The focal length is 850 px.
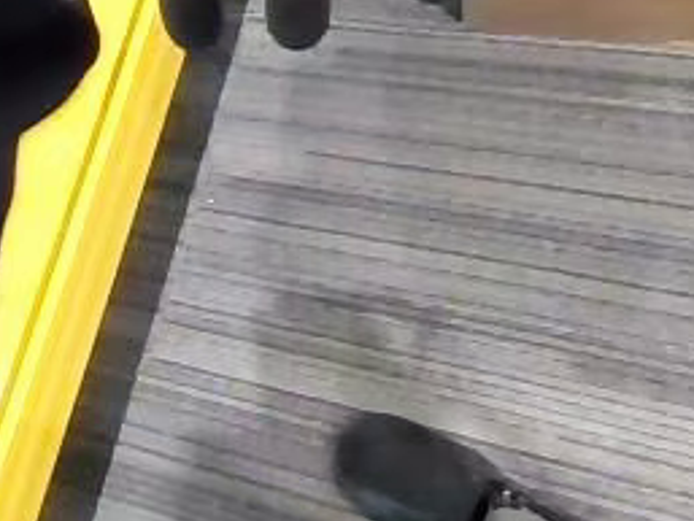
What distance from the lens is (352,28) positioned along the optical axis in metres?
0.64

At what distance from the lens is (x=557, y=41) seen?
620mm

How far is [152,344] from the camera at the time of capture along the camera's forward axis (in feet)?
1.96

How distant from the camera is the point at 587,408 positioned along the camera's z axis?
552mm

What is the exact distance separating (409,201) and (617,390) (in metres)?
0.17

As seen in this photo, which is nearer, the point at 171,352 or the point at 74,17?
the point at 74,17

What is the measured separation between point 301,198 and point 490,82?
15.2cm

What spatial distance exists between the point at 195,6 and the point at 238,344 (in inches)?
16.43

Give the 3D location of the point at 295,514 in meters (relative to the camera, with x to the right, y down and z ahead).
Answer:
(-0.034, 0.161, 0.558)

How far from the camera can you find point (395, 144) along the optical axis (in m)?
0.61

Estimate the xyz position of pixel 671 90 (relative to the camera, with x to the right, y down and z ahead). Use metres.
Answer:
(0.203, -0.111, 0.598)

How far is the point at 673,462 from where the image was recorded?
54.1 cm

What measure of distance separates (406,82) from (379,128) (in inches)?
1.55

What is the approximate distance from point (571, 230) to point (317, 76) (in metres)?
0.20

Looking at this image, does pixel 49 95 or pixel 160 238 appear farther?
pixel 160 238

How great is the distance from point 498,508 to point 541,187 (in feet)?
0.67

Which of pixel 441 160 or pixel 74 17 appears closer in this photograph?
pixel 74 17

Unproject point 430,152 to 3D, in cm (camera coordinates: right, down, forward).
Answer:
(5.6, -7.5, 60.7)

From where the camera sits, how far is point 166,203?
621 millimetres

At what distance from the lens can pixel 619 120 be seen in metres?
0.60

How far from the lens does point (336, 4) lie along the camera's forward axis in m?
0.65
